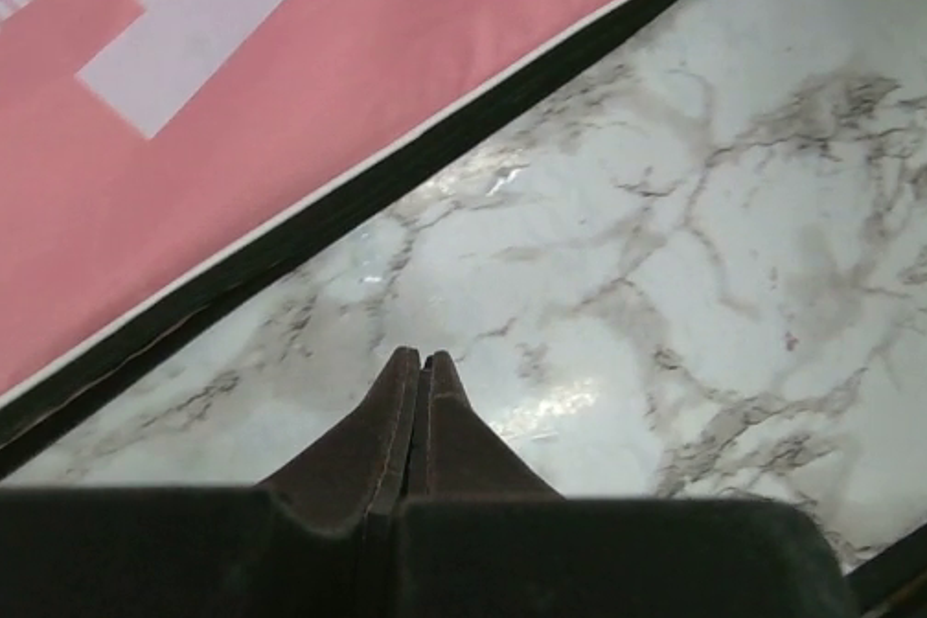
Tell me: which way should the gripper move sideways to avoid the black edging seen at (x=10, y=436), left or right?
right
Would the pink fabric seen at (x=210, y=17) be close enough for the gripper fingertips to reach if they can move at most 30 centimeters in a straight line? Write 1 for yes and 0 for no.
1
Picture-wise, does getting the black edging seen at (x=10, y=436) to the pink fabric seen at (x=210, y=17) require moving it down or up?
up
